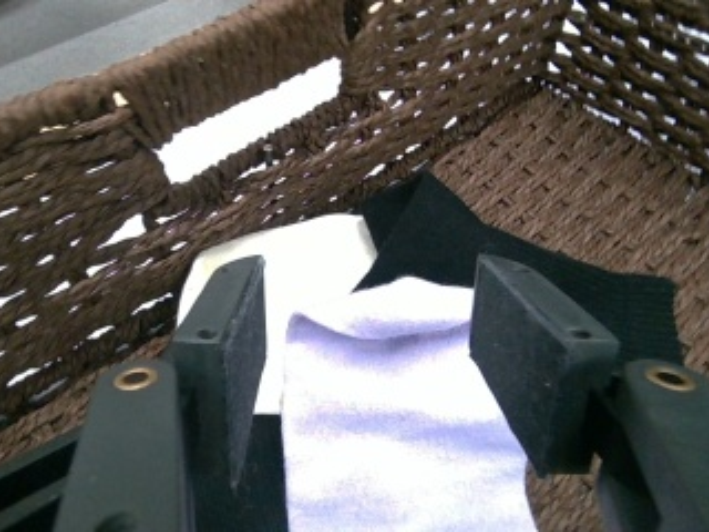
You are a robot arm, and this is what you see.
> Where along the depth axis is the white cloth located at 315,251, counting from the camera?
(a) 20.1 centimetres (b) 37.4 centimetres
a
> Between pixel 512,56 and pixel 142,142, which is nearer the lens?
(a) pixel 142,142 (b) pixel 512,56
a
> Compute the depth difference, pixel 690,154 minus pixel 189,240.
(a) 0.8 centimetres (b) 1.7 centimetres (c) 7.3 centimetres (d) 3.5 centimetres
c
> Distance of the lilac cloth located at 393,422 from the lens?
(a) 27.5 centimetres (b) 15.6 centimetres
b
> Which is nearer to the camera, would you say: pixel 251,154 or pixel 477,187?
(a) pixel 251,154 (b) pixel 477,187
a
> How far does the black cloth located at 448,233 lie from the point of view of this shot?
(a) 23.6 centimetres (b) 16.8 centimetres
b
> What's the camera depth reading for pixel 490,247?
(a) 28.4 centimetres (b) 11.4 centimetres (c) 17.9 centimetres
c
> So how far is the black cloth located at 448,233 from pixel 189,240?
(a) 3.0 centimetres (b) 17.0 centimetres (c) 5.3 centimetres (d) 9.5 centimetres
d
